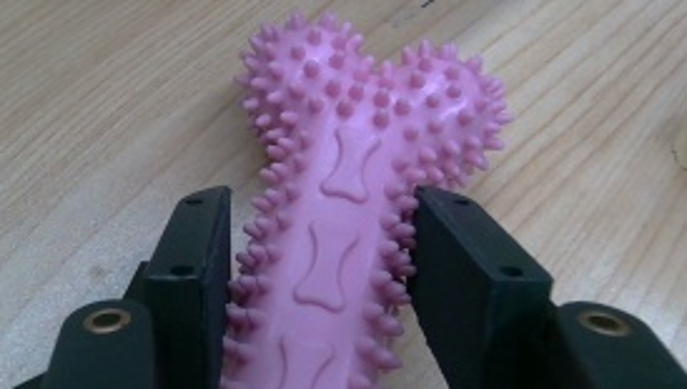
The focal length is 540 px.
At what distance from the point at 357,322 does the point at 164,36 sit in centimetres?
10.2

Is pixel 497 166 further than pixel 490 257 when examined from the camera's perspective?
Yes

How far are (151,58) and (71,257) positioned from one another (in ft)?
0.189

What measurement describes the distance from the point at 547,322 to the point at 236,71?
10.0 cm

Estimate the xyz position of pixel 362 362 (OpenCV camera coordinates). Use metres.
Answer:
(0.002, 0.024, 0.079)

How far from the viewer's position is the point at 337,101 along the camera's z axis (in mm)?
101

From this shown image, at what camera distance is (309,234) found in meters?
0.088

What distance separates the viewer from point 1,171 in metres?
0.120

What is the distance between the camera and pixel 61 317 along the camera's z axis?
10.8 centimetres

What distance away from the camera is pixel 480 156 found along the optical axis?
0.109 metres

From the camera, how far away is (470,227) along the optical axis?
8.5 centimetres

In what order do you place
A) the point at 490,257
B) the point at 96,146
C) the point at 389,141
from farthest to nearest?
the point at 96,146 > the point at 389,141 > the point at 490,257

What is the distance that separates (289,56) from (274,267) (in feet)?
0.146

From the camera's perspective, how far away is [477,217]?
8.8 cm

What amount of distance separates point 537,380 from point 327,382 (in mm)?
28

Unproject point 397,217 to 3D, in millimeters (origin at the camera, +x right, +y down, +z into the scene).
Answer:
(9, 4, 92)

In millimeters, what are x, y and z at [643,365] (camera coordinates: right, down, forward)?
(33, 19, 65)

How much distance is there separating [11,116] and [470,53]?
12.3 centimetres

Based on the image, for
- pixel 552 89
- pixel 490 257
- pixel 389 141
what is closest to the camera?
pixel 490 257

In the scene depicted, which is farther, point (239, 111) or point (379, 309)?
point (239, 111)

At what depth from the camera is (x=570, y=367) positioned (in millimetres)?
66

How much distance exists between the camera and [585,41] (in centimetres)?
16.3

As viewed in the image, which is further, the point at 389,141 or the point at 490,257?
the point at 389,141
